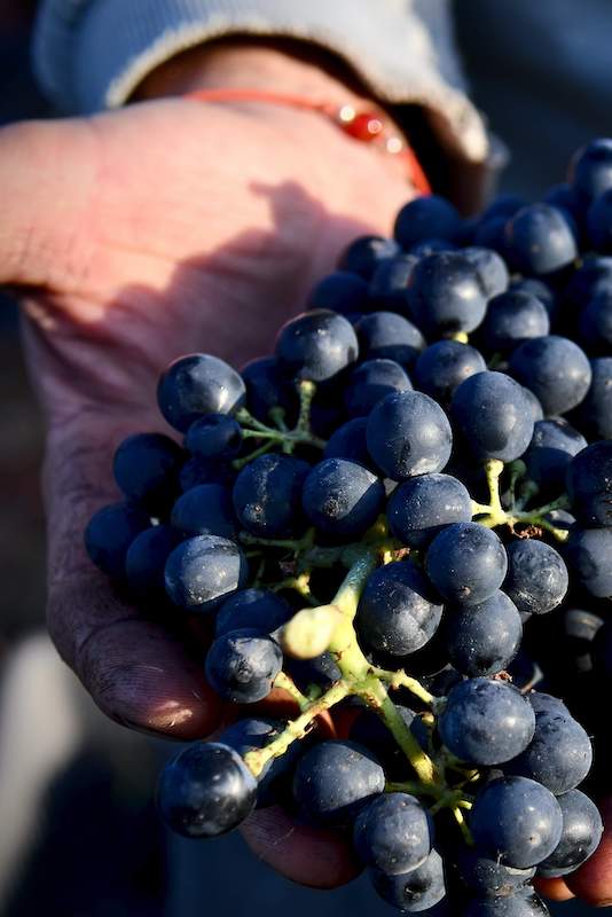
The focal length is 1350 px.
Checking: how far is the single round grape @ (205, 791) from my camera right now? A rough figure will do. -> 20 centimeters
